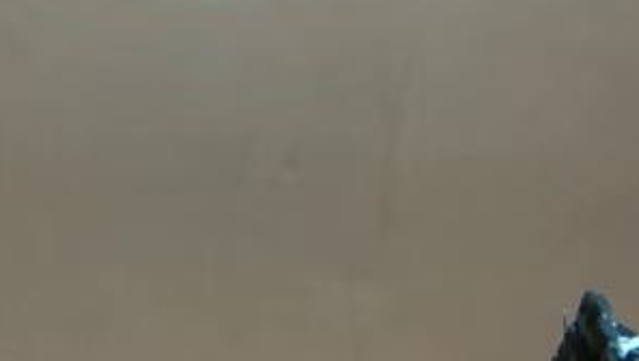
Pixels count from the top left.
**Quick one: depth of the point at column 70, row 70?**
The z-distance from the camera to the point at column 70, row 70 is 574 millimeters.

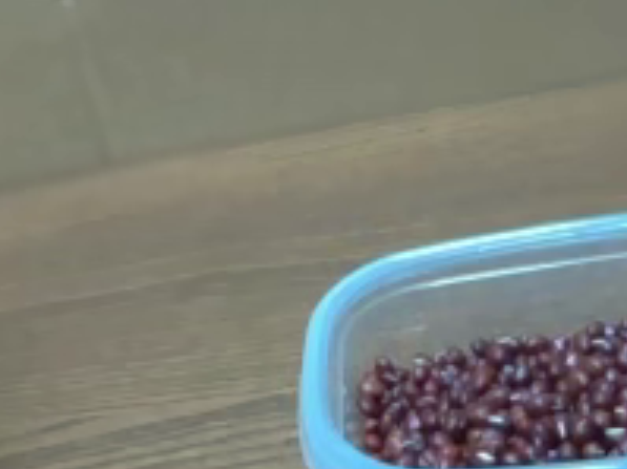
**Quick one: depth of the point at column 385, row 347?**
The z-distance from the camera to the point at column 385, row 347 is 349 millimeters.

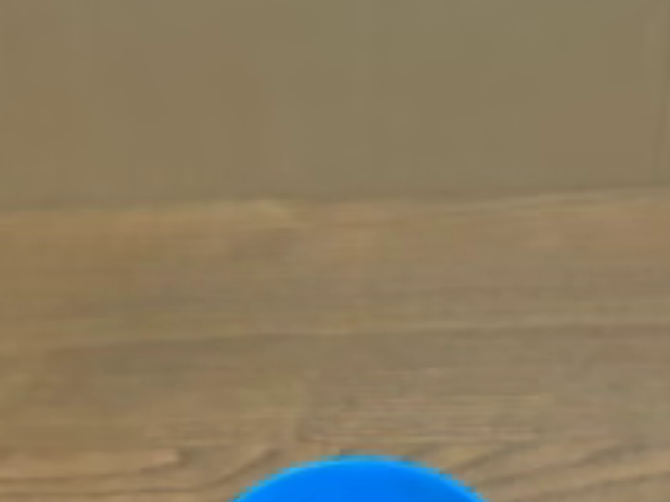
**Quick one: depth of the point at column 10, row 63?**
The z-distance from the camera to the point at column 10, row 63 is 593 millimeters.

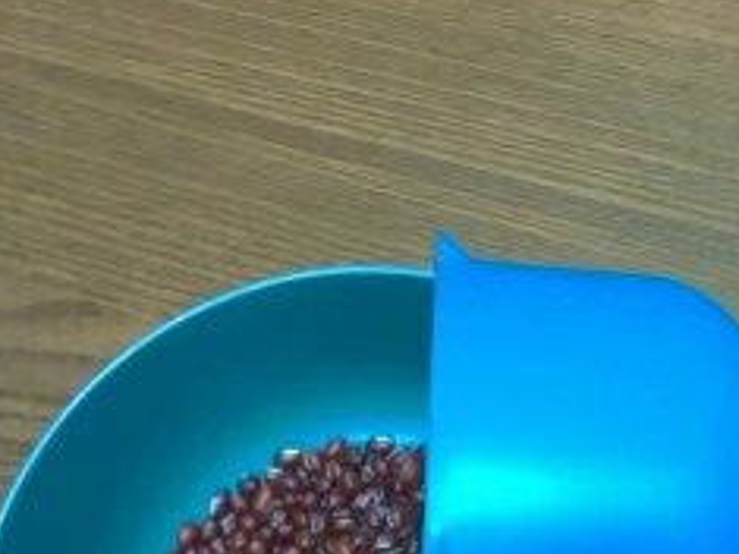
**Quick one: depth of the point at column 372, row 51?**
The z-distance from the camera to the point at column 372, row 51 is 409 millimeters.

